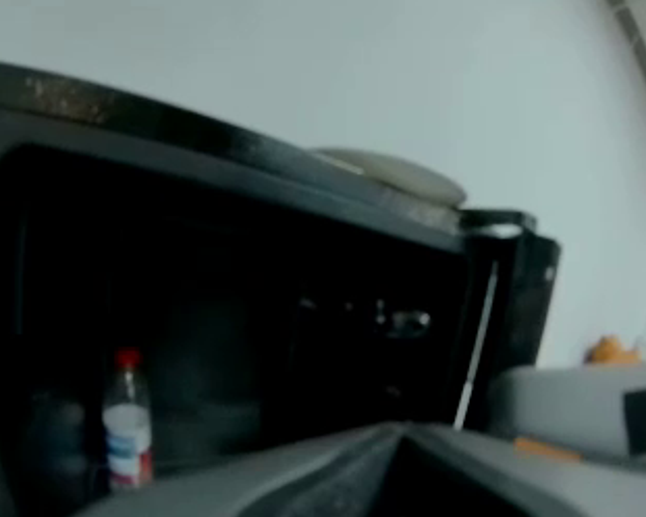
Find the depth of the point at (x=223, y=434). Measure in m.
0.472 m.

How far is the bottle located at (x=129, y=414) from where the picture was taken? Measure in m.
0.375 m.

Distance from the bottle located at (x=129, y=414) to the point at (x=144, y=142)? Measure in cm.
39.0 cm.

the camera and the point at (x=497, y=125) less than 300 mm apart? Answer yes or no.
No.

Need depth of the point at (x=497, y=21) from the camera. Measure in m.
0.676 m.

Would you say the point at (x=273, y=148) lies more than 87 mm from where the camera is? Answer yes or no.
Yes.

